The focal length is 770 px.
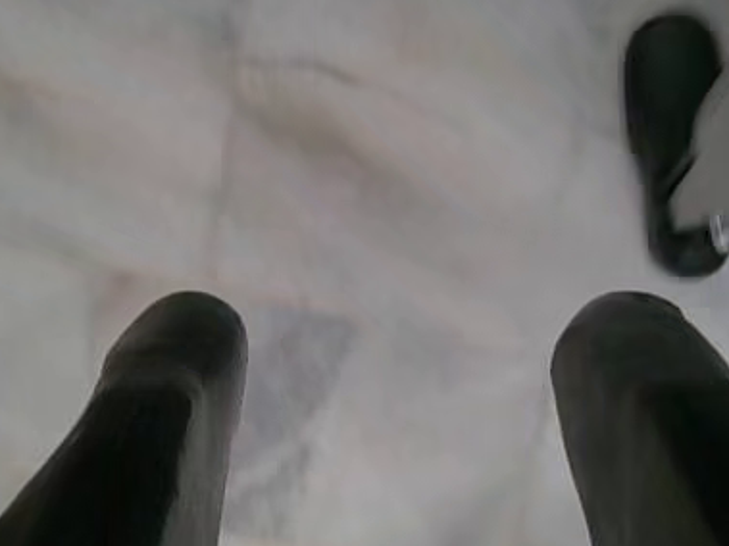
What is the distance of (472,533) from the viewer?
2.293 feet

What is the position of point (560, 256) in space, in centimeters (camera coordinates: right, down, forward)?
(15.7, -1.2, 62.5)

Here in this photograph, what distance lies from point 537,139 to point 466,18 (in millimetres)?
106

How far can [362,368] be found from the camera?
67.9cm

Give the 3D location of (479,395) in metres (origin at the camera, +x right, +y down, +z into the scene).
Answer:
(0.099, 0.106, 0.666)

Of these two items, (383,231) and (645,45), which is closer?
(645,45)

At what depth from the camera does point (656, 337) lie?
3.47 inches

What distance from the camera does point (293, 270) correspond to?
0.669m

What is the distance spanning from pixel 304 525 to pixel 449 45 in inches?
17.79

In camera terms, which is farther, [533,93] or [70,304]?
[70,304]

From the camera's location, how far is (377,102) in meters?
0.618

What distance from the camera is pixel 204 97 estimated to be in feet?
2.102

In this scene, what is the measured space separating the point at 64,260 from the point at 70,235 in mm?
26

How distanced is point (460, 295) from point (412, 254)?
5.2 cm

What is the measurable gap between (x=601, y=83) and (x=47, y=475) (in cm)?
58.1

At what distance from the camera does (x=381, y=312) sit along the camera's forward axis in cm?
66.4

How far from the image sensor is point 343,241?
0.654 m

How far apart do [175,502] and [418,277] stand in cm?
58.9

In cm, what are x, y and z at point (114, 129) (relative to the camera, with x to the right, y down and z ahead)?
(-21.3, -12.2, 66.1)

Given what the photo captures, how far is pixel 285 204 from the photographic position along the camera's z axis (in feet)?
2.146
